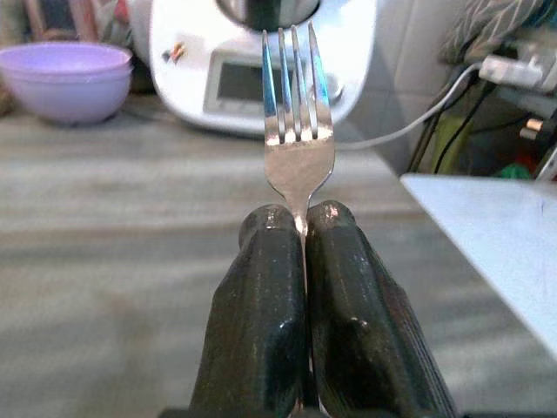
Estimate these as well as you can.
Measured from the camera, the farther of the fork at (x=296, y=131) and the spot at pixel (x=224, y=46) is the spot at pixel (x=224, y=46).
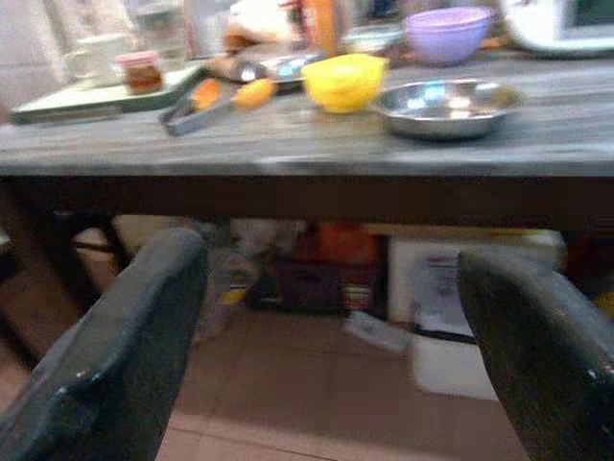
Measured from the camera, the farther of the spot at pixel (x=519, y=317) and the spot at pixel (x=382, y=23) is the spot at pixel (x=382, y=23).
